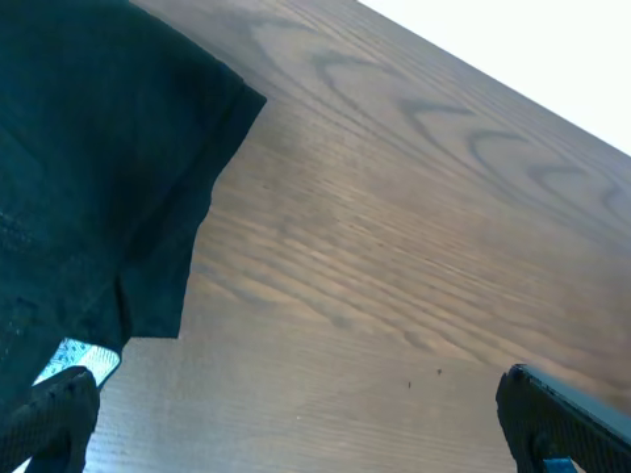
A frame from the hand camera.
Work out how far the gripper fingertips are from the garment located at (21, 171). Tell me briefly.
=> About 23.2cm.
